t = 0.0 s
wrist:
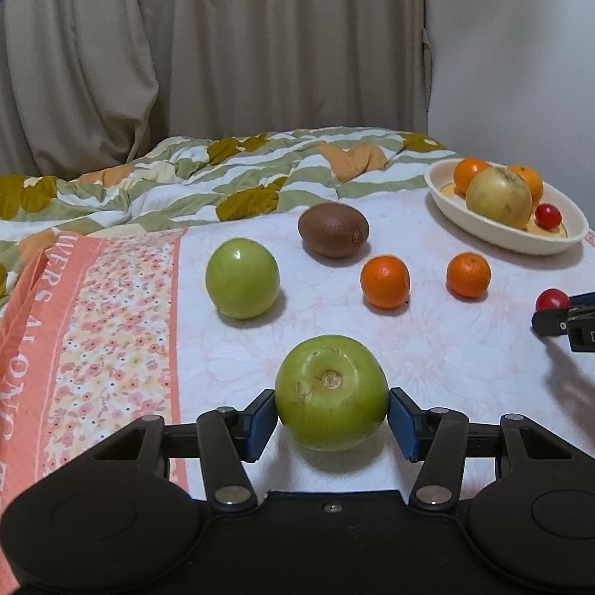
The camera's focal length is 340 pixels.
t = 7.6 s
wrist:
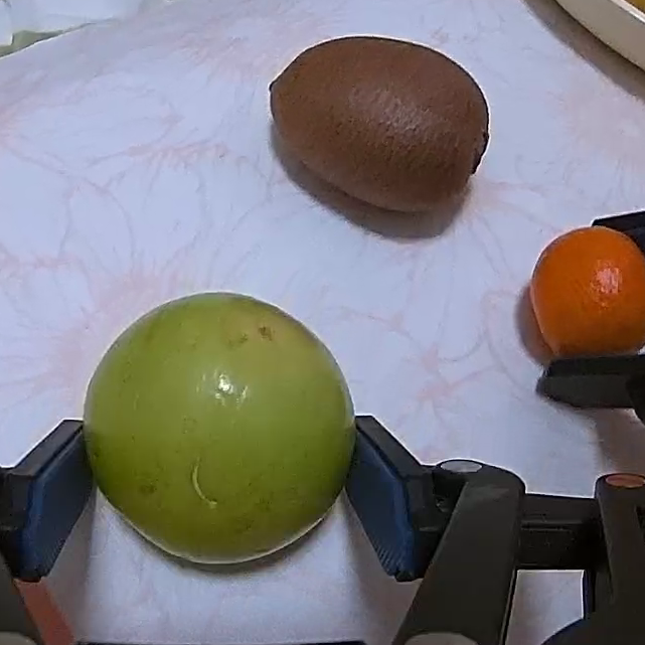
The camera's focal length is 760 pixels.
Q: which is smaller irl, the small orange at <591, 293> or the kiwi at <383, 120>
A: small orange
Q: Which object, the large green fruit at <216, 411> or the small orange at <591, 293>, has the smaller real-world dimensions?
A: small orange
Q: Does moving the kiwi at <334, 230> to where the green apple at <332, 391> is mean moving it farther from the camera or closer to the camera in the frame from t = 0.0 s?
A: closer
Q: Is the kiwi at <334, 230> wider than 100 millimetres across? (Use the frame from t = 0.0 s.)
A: No.
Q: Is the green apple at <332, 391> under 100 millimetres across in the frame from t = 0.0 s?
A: Yes.
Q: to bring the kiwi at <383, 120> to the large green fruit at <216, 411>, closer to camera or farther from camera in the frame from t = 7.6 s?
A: closer
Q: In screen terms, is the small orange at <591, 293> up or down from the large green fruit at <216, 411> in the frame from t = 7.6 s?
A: up
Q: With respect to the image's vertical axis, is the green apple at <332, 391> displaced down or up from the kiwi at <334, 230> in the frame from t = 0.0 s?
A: down
